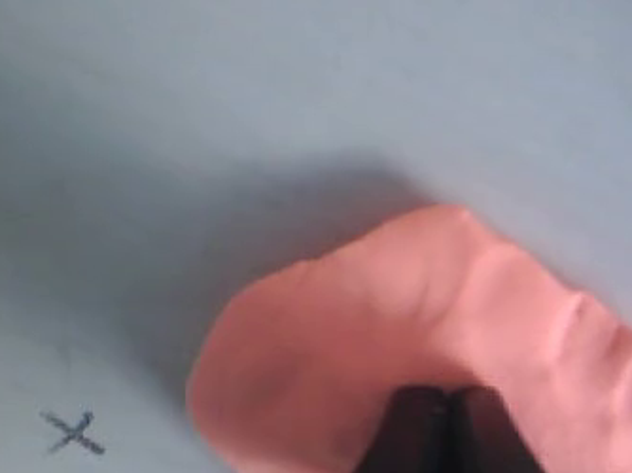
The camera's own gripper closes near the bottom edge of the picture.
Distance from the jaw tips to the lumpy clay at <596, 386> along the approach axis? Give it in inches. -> 0.4 in
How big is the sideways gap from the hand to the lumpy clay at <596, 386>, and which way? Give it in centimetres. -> right 2.0 cm
